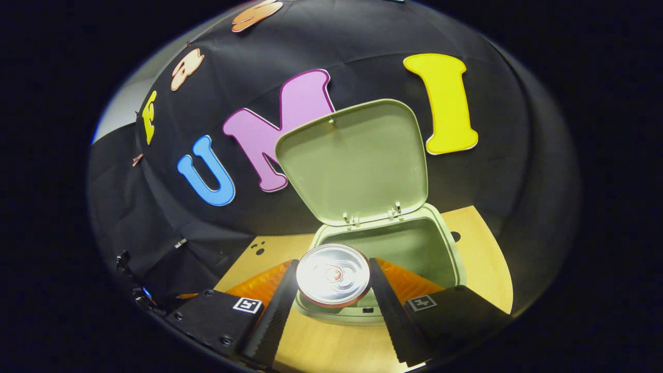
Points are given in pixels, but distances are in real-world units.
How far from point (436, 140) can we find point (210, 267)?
1.288 meters

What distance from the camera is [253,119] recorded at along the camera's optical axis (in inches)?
14.18

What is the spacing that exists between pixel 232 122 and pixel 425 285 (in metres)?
0.535

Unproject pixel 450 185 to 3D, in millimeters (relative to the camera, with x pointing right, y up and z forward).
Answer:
(342, 23, 393)

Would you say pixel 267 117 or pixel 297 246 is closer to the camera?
pixel 267 117

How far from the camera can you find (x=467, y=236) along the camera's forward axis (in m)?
0.371

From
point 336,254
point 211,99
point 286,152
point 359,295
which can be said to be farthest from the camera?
point 211,99

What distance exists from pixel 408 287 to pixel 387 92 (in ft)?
1.191

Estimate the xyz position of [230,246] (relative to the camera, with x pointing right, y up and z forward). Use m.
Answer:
(-0.635, -0.386, 0.861)

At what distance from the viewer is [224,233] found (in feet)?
2.684

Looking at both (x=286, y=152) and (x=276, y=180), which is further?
(x=276, y=180)

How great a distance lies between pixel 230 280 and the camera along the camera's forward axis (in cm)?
59.6

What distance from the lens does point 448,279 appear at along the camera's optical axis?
0.425 ft

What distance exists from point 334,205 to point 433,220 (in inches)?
6.11

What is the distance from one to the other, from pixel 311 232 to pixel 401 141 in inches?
24.81

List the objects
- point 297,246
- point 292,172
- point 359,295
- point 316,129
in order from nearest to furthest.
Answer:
point 359,295
point 316,129
point 292,172
point 297,246

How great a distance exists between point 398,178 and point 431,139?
20.8 cm

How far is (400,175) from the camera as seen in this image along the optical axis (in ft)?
0.680

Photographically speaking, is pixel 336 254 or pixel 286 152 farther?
pixel 286 152

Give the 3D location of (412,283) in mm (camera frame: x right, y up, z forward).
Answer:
(56, -72, 90)

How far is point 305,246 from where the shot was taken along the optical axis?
67.9 centimetres

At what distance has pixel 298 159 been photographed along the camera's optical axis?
21.9 cm

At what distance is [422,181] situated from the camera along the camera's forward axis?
0.671 ft
